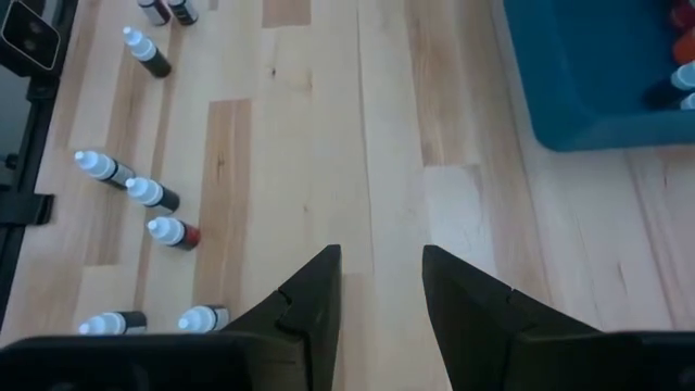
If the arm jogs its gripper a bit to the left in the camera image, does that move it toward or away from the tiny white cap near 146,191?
toward
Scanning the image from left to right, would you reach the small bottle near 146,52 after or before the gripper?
before
